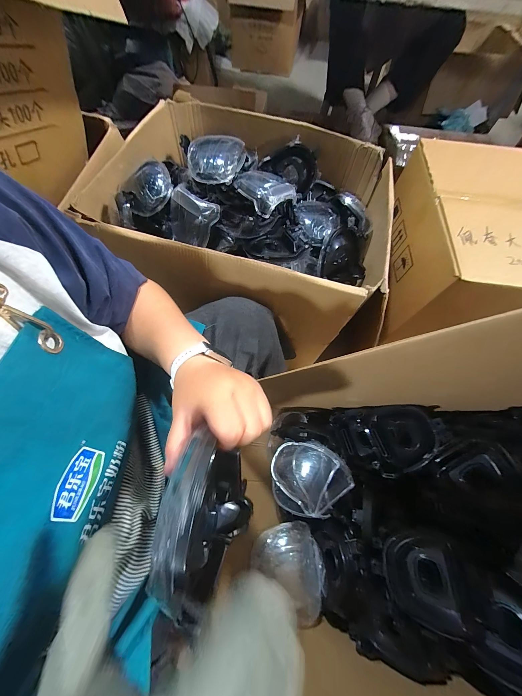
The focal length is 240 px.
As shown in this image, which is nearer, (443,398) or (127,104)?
(443,398)

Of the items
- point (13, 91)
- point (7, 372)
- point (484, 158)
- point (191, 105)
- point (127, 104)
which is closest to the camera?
point (7, 372)

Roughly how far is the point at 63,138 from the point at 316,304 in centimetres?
60.9

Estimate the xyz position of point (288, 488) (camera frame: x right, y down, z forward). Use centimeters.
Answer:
(6.3, 32.6, 56.8)

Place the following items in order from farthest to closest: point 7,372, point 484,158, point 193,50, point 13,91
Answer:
point 193,50 > point 484,158 > point 13,91 > point 7,372

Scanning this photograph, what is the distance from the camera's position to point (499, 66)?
1013 mm

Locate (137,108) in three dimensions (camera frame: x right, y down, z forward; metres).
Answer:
(-0.493, -0.955, 0.975)

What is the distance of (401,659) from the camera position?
38.3 cm

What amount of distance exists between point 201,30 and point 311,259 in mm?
1359

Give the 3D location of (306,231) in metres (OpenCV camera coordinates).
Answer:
(0.119, -0.306, 0.642)

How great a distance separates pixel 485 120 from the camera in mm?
1198

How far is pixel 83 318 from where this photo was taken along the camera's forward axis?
24.6 centimetres

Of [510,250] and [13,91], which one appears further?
[510,250]

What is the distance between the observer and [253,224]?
0.49 metres

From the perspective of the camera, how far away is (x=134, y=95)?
96.1cm

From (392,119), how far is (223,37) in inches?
52.22

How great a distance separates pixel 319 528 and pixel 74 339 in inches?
22.11

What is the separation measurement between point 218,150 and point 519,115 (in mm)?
2359

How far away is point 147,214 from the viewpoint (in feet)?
1.84

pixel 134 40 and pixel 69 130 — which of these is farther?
pixel 134 40

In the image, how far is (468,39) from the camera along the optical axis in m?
1.30

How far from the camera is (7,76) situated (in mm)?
368

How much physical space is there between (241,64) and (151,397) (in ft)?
7.85
